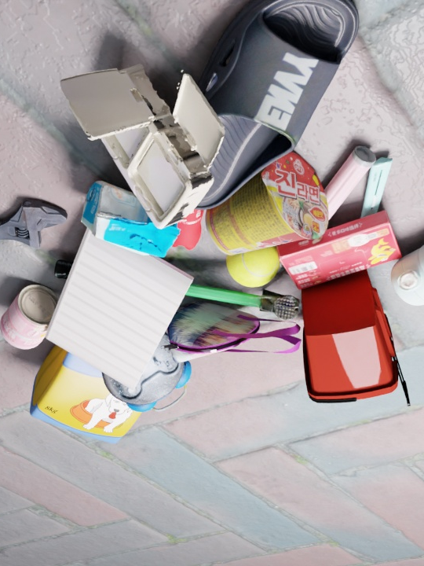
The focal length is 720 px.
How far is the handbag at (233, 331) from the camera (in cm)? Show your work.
Edge pixels: (167, 336), (299, 325)
True span ≈ 17.2 cm
Apparent span = sqrt((299 - 167)^2 + (336 - 325)^2) = 132 px
Distance from the camera = focal length * true span / apparent span = 720 * 17.2 / 132 = 93.8 cm
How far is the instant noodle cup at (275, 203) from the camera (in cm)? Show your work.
Edge pixels: (219, 249), (320, 181)
True span ≈ 13.6 cm
Apparent span = sqrt((320 - 219)^2 + (249 - 181)^2) = 122 px
Distance from the camera = focal length * true span / apparent span = 720 * 13.6 / 122 = 80.3 cm
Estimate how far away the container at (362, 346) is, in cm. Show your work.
Edge pixels: (355, 272), (355, 401)
True span ≈ 16.9 cm
Apparent span = 401 - 272 = 129 px
Distance from the camera = focal length * true span / apparent span = 720 * 16.9 / 129 = 94.3 cm
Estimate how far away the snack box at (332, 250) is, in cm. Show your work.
Edge pixels: (284, 269), (394, 232)
True span ≈ 13.8 cm
Apparent span = sqrt((394 - 284)^2 + (269 - 232)^2) = 116 px
Distance from the camera = focal length * true span / apparent span = 720 * 13.8 / 116 = 85.7 cm
